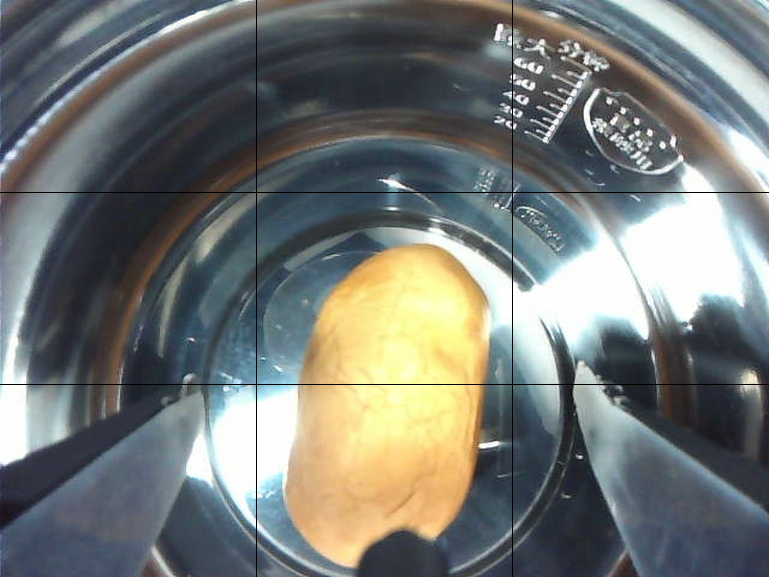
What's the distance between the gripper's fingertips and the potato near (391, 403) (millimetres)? 7 millimeters
